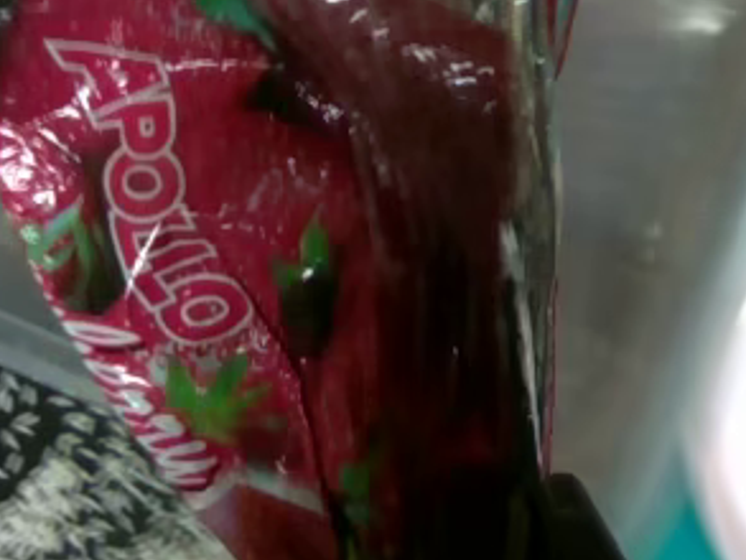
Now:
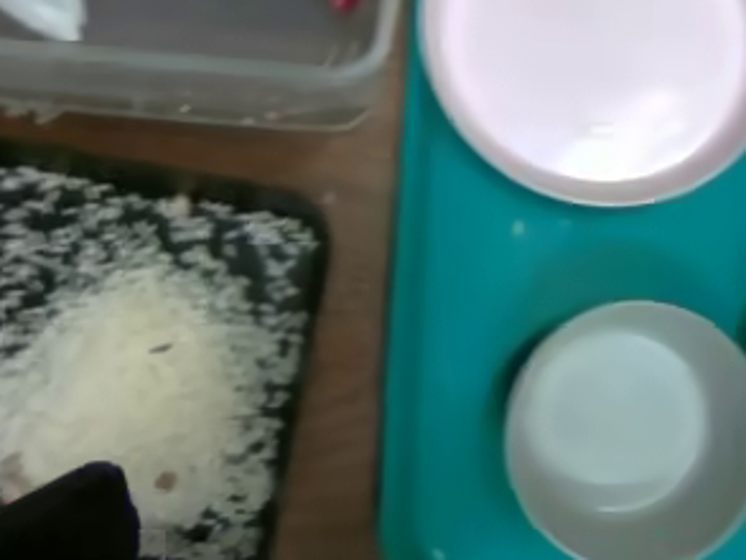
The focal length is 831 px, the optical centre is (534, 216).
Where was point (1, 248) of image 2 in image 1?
[97, 463]
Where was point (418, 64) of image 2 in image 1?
[680, 394]
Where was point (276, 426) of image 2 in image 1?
out of view
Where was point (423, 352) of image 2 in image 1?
out of view
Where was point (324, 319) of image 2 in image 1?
out of view
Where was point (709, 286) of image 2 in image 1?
out of view
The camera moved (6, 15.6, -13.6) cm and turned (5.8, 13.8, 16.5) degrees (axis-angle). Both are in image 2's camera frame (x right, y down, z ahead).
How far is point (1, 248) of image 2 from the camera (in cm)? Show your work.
In image 1: (97, 463)
Lens distortion: small
Corrected for the turn = (97, 463) rotated by (-5.8, -13.8, -16.5) degrees = (-100, 784)
Shift in y = 784 - 248 = 536 px
Pixels from centre = 784 - 216 = 568 px
Depth = (focal length × move down - pixels from centre × move ahead) / shift = (831 × 15.6 - 568 × (-13.6)) / 536 = (12963.6 - (-7724.8)) / 536 = 20688.4 / 536 = 38.6 cm
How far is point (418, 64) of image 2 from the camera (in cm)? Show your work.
In image 1: (680, 394)
Lens distortion: small
Corrected for the turn = (680, 394) rotated by (-5.8, -13.8, -16.5) degrees = (539, 458)
Shift in y = 458 - 64 = 394 px
Pixels from centre = 458 - 216 = 242 px
Depth = (focal length × move down - pixels from centre × move ahead) / shift = (831 × 15.6 - 242 × (-13.6)) / 394 = (12963.6 - (-3291.2)) / 394 = 16254.8 / 394 = 41.3 cm
